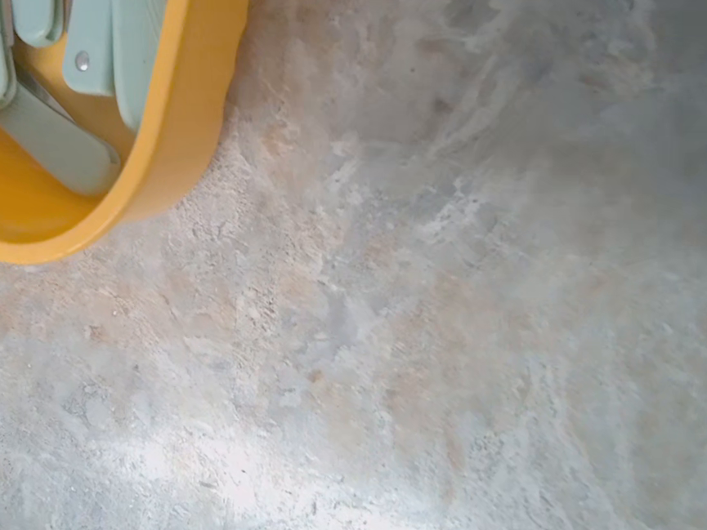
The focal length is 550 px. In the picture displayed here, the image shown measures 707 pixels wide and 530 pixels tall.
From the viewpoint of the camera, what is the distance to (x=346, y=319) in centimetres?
19.7

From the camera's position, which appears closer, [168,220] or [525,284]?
[525,284]

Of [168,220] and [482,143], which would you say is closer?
[482,143]

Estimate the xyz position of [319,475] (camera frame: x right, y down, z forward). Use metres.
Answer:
(-0.015, 0.072, 0.206)

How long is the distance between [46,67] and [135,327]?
106 millimetres

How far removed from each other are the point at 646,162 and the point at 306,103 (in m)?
0.102

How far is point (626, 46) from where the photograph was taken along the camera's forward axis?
17.2 cm

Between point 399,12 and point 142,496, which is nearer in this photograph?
point 399,12

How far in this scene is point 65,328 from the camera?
8.74 inches

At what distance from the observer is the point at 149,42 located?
7.06 inches

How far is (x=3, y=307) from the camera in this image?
22.8 cm

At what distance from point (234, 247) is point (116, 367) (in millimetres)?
73

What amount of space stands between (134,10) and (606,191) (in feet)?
0.524

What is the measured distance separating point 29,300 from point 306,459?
13.8cm

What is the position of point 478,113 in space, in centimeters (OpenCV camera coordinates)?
(3.7, -4.4, 18.1)

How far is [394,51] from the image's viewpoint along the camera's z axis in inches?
7.21

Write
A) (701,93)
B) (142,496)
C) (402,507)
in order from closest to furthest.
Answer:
(701,93) < (402,507) < (142,496)

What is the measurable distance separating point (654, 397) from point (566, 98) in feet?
0.278

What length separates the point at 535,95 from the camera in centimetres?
17.8

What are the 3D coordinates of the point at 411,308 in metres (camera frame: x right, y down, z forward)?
(0.017, 0.013, 0.192)

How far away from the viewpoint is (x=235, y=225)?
0.201 meters

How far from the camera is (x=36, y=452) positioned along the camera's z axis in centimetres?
23.2

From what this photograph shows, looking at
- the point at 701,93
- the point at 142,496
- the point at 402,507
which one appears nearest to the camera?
the point at 701,93
